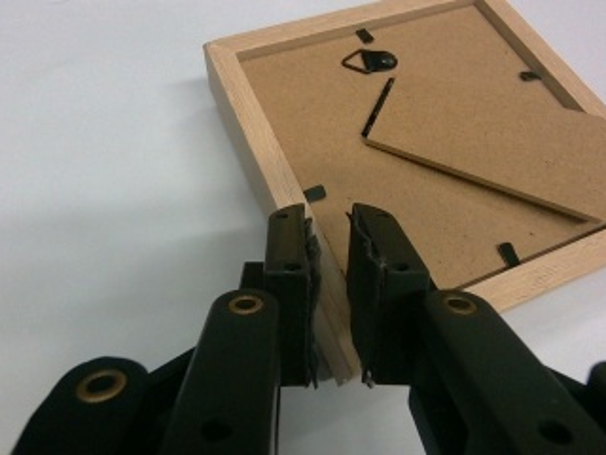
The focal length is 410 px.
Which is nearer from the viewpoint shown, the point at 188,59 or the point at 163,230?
the point at 163,230

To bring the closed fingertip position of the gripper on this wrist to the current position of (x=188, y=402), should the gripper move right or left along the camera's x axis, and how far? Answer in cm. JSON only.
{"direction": "left", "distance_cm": 2.1}

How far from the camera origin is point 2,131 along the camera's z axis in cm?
15.0

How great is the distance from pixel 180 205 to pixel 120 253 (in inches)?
1.01

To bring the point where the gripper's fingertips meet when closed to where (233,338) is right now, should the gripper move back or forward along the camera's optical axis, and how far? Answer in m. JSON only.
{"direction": "back", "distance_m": 0.050}

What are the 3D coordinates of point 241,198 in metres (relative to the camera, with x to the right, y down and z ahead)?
(-0.022, -0.011, 0.147)

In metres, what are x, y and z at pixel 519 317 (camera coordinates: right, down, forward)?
(0.072, 0.030, 0.138)

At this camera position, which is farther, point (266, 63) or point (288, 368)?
point (266, 63)

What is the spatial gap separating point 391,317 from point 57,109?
0.502ft

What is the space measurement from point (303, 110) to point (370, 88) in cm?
2.5

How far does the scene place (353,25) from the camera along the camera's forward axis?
145mm

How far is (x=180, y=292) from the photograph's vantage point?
130mm

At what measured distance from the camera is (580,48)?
0.200 metres

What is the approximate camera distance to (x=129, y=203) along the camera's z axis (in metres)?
0.142

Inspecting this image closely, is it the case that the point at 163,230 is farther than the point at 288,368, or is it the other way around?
the point at 163,230

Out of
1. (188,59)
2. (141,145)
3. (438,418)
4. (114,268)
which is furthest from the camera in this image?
(188,59)

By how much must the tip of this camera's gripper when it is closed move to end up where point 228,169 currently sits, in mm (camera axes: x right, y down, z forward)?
(-34, -28, 39)

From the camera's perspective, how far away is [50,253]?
0.131m

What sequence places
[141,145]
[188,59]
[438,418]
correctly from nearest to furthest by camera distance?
[438,418], [141,145], [188,59]

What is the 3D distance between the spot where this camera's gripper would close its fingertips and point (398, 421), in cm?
5.5

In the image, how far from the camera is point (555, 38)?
0.665 ft

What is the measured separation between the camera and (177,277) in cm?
13.2

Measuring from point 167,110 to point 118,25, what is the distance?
0.055 metres

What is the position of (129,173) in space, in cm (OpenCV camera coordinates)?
(-6.3, -2.0, 14.7)

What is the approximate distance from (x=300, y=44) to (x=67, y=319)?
0.118m

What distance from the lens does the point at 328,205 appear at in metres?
0.110

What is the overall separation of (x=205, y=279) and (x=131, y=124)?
0.071m
